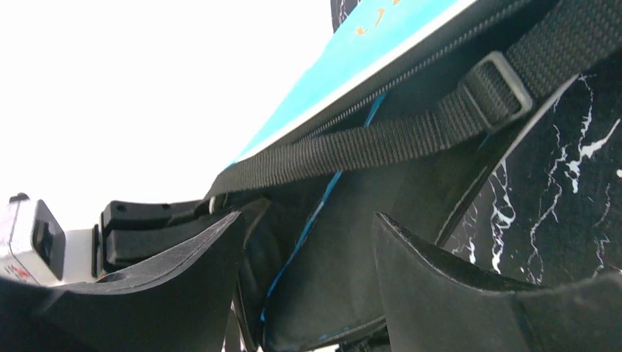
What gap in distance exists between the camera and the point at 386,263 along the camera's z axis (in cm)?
12.3

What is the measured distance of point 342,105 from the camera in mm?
148

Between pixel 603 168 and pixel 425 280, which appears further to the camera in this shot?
pixel 603 168

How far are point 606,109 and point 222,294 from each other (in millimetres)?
290

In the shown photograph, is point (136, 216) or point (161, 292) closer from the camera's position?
point (161, 292)

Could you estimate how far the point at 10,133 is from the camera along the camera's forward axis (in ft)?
1.690

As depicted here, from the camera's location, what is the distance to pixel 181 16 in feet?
1.869

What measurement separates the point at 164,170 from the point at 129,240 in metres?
0.426

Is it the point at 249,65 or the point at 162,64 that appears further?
the point at 249,65

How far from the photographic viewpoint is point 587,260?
26.1cm

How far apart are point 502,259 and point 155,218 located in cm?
34.6

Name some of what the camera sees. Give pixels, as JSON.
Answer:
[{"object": "black strap", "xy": [382, 138]}, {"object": "dark fabric", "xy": [345, 249]}]

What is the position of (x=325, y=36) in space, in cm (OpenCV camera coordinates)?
(2.9, -29.8, 65.9)

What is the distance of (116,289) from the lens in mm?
61

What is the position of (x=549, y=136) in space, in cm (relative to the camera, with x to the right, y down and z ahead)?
(20.6, -3.8, 27.2)

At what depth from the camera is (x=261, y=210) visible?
0.272 m

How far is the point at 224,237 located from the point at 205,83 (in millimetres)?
559

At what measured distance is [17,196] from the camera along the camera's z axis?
19.9 cm
